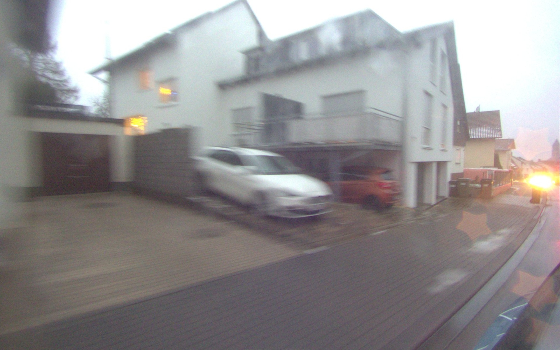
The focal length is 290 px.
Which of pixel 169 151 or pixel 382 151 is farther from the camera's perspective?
pixel 382 151

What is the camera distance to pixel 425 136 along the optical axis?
11.8 m

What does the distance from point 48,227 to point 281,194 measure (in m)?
4.79

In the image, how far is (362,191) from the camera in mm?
9523

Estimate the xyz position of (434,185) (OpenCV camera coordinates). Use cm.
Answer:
(755, 66, 1379)

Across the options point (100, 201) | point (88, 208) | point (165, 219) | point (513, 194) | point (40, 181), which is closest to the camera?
point (165, 219)

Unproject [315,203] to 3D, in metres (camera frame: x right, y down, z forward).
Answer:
(0.89, 0.70, 6.61)

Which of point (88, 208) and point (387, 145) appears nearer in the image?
point (88, 208)

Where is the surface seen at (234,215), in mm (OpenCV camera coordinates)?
(-944, 962, 6621)

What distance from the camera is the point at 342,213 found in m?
8.09

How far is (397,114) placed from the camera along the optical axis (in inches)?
415

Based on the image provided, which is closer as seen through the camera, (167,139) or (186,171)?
(186,171)

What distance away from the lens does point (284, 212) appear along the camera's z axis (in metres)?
6.38

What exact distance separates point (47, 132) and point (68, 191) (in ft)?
6.79

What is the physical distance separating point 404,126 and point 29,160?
13.2 metres

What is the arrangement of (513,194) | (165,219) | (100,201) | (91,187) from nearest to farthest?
1. (165,219)
2. (100,201)
3. (91,187)
4. (513,194)

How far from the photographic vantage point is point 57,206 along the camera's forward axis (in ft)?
26.6

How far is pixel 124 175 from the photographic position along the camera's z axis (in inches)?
458

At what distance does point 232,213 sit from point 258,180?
0.98 m

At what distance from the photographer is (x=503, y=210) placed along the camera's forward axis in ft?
38.3

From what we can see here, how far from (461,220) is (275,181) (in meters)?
5.95

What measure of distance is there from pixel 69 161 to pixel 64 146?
536 mm

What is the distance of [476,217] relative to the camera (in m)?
9.27
